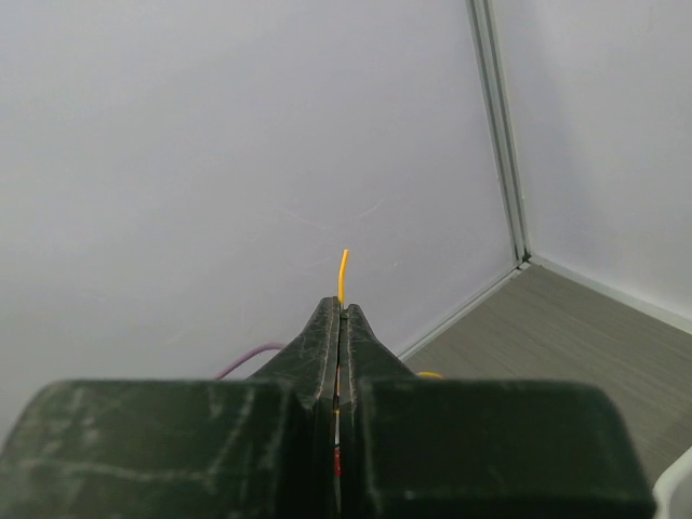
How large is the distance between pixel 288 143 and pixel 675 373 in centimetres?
69.0

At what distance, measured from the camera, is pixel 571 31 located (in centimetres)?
60.7

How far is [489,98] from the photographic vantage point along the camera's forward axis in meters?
0.78

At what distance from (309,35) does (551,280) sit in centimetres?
66.2

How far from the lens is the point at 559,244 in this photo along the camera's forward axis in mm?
875

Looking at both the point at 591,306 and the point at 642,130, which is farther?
the point at 591,306

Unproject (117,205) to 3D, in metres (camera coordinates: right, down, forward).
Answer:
(-0.315, -0.073, 0.576)

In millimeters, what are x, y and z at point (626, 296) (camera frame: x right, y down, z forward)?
(518, 70, 779)

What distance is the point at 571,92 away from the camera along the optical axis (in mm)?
660

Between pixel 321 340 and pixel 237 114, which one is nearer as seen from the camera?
pixel 321 340

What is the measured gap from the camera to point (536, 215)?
88.5cm

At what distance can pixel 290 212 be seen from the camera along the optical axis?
0.70m

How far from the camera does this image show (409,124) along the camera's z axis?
0.74 meters

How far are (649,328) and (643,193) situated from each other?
23.6 cm

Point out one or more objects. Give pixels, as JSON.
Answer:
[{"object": "thin yellow wire", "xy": [342, 270]}]

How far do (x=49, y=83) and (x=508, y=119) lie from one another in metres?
0.73

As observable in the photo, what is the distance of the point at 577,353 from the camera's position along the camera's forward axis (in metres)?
0.73

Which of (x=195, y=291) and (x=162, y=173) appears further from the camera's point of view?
(x=195, y=291)
